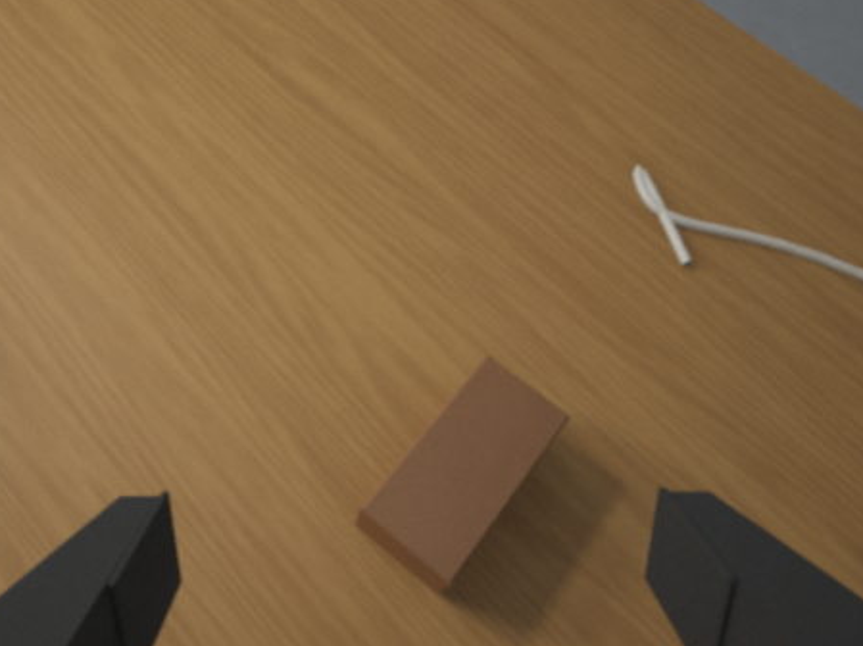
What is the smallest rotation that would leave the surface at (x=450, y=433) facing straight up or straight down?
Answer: about 0 deg
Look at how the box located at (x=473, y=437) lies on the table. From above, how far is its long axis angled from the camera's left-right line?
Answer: about 53 deg
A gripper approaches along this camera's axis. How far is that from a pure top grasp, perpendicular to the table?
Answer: about 30 deg
